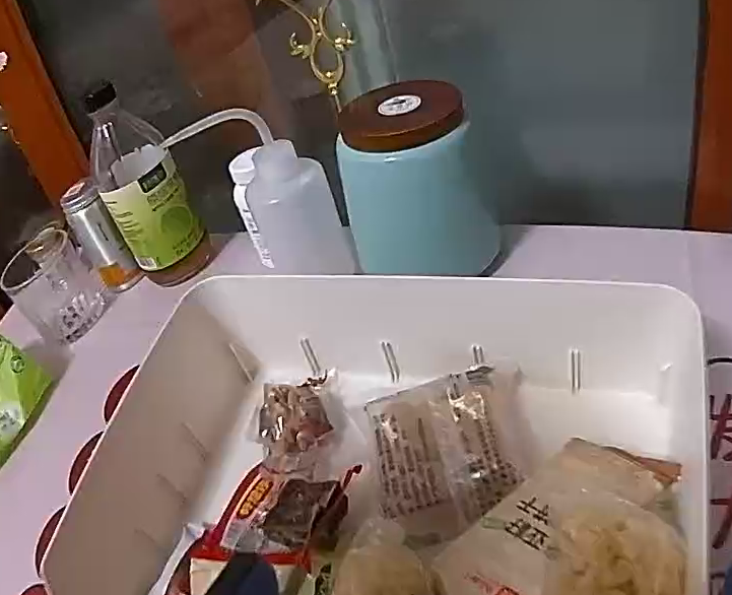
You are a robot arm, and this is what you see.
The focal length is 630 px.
Q: How far away does the teal canister at pixel 412,187 sit from the point where this was shot? Use inches. Answer in a sentence.
A: I'd say 15.9 inches.
Q: How far away does the white bin at pixel 113,502 sit from the point where this was shot? Use inches. Answer in a sentence.
A: I'd say 12.8 inches.
Q: How far away does the surface at 660,550 sit from the point where this was shot? Use inches. Answer in a sentence.
A: I'd say 8.3 inches.
Q: How far away does the surface at 404,175 sit from the point where this was shot? Use inches. Answer in a sentence.
A: I'd say 15.7 inches.
Q: How far away does the surface at 75,226 sit from the point where this was shot? Use inches. Answer in a sentence.
A: I'd say 21.8 inches.
